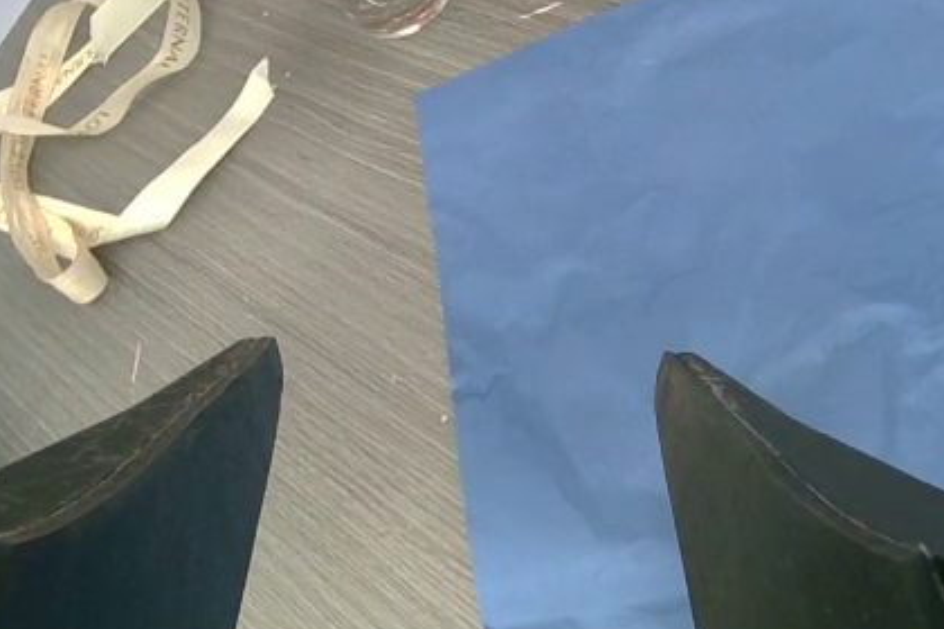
Question: How far must I push the gripper forward so the fingertips line up with the blue paper located at (873, 167) (m)? Digits only.
Answer: 0.176

Question: Left or right of the claw is the blue paper located at (873, 167)?
Answer: right

